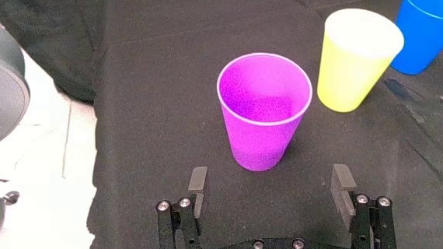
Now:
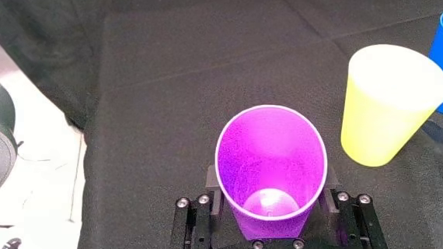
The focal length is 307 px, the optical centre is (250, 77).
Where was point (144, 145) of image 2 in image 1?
[149, 90]
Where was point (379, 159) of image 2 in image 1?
[347, 106]
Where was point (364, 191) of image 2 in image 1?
[334, 129]
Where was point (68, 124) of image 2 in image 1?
[58, 91]
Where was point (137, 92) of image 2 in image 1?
[140, 47]
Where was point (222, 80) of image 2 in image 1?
[217, 39]
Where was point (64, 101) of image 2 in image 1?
[53, 68]
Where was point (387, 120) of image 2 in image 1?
[353, 67]
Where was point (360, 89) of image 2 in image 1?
[332, 41]
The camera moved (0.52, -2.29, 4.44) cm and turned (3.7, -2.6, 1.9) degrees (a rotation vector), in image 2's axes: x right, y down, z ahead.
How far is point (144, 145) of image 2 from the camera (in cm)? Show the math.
Match in image 1: (149, 90)
Lens distortion: small
With the camera's turn undone = (149, 90) rotated by (-3.7, 2.6, -1.9) degrees = (165, 113)
Disparity in y = 113 - 145 = -32 px
Pixels from centre = 113 - 77 = 36 px
Depth = (focal length * move down - pixels from centre * move ahead) / disparity = (307 * (-2.29) - 36 * 4.44) / (-32) = (-703.03 - 159.84) / (-32) = -862.87 / (-32) = 27.0 cm
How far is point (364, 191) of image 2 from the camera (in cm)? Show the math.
Match in image 1: (334, 129)
Lens distortion: small
With the camera's turn undone = (334, 129) rotated by (-3.7, 2.6, -1.9) degrees = (352, 147)
Disparity in y = 147 - 191 = -44 px
Pixels from centre = 147 - 77 = 70 px
Depth = (focal length * move down - pixels from centre * move ahead) / disparity = (307 * (-2.29) - 70 * 4.44) / (-44) = (-703.03 - 310.8) / (-44) = -1013.83 / (-44) = 23.0 cm
